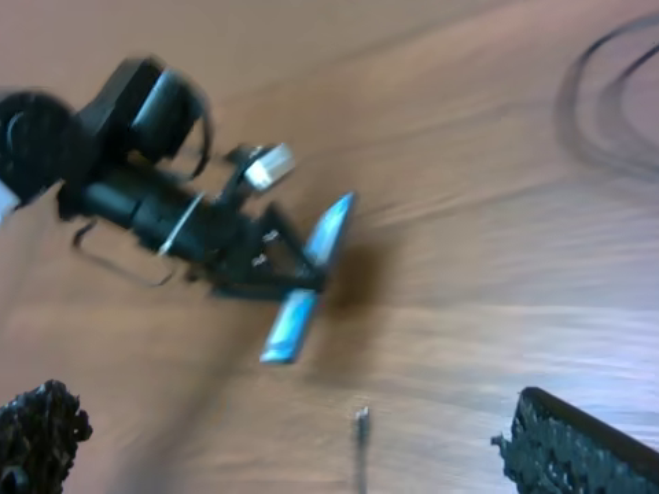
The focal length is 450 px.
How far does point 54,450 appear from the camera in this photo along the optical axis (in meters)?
0.082

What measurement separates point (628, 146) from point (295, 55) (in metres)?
0.433

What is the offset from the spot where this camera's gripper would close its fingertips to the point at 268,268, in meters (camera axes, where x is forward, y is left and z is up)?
(0.259, 0.043, 0.017)

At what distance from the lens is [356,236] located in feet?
1.669

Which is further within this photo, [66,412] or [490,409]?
[490,409]

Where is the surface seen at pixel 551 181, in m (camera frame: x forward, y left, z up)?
(0.419, -0.202, 0.060)

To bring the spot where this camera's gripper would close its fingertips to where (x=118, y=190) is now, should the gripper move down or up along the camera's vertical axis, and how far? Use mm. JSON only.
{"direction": "up", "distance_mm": 77}

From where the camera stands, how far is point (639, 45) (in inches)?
16.89

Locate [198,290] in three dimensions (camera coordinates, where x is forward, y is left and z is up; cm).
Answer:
(61.3, 18.4, -6.0)

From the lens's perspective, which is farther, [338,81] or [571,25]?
[338,81]

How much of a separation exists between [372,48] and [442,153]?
0.214m

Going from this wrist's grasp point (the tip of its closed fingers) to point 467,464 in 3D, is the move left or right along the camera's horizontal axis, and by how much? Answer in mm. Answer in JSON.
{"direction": "right", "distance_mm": 116}

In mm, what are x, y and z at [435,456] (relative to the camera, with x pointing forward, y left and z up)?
(376, -88, -174)

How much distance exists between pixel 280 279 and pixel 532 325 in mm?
212

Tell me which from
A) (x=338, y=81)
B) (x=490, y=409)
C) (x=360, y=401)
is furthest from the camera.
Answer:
(x=338, y=81)

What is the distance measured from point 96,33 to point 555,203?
67.1 cm

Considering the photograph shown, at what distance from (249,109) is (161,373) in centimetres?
43.3

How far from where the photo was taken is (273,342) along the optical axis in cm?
36.6

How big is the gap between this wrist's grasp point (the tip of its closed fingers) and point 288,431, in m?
0.393

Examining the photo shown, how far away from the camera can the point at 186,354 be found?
57.5 centimetres

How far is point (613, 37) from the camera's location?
445 millimetres

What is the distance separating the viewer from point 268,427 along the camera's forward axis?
467 millimetres

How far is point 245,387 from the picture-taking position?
504mm

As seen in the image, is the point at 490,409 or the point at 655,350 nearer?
the point at 655,350

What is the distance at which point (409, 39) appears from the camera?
0.586 metres

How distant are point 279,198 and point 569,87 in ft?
1.149

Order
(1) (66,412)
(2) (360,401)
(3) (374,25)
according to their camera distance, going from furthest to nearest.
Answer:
1. (3) (374,25)
2. (2) (360,401)
3. (1) (66,412)
